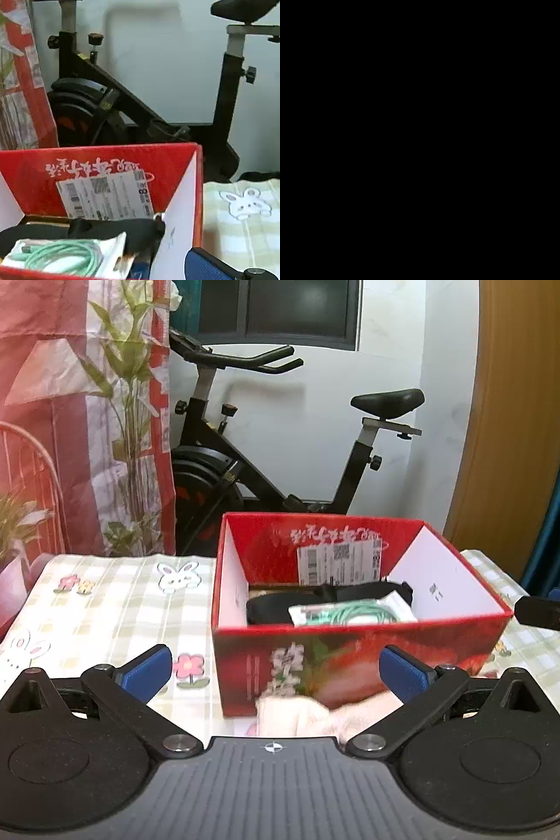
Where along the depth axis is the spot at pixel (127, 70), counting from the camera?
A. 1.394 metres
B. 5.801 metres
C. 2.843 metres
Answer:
A.
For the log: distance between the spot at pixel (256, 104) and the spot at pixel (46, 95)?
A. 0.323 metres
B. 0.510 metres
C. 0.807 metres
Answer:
C.
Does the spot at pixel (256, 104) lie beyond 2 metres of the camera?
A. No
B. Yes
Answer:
A.
